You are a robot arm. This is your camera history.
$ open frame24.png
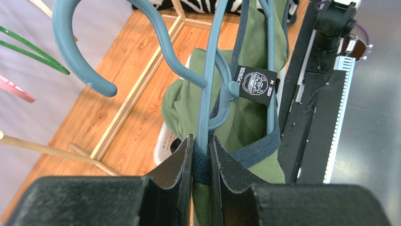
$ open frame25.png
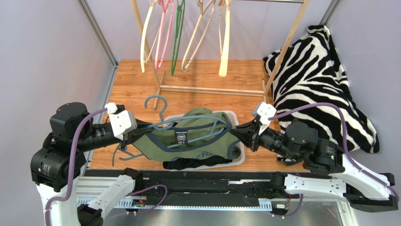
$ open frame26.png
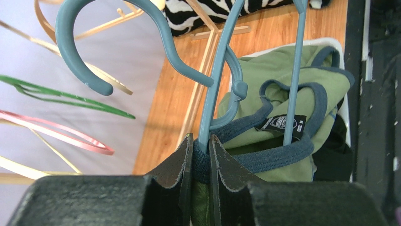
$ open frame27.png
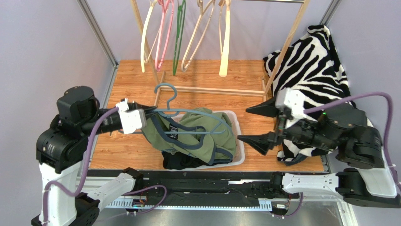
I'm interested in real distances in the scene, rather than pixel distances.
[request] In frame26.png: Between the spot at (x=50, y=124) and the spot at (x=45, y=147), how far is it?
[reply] 2.8 inches
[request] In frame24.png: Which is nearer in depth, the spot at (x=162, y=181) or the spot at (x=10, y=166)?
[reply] The spot at (x=162, y=181)
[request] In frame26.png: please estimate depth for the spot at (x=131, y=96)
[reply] 32.7 inches
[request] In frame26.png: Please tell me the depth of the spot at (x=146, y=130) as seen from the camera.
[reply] 34.4 inches
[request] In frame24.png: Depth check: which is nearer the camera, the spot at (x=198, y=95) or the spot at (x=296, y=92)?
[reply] The spot at (x=198, y=95)
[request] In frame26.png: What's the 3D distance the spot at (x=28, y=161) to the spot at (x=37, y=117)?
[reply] 5.0 inches
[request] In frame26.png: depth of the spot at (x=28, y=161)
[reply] 22.6 inches
